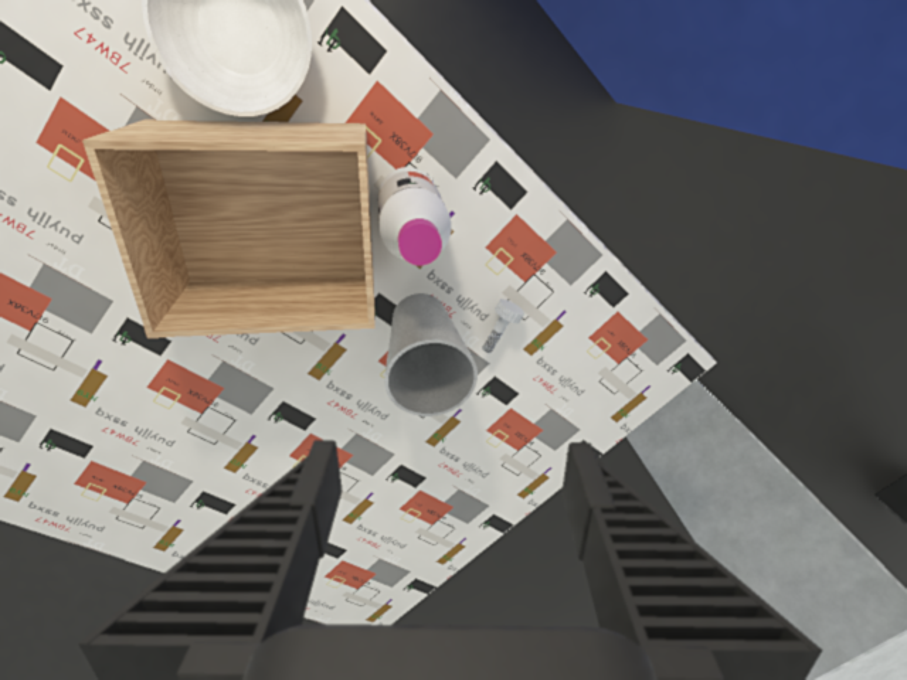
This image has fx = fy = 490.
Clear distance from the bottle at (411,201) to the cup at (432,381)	5.8 centimeters
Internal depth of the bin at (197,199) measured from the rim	9.1 centimeters
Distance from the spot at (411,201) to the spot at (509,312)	17.3 centimeters
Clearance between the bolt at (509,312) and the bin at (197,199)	12.3 centimeters
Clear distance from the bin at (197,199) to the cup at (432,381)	2.5 centimeters
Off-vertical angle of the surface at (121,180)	0°
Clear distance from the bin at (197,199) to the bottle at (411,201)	0.7 centimeters
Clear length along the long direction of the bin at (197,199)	15.8 centimeters
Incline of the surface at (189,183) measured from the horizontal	0°
